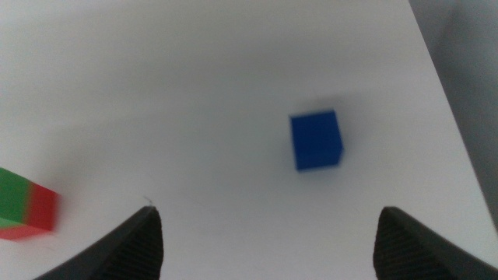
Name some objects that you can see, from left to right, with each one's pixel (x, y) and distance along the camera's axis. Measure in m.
- red and green block: [28, 208], 0.372 m
- blue cube: [317, 141], 0.356 m

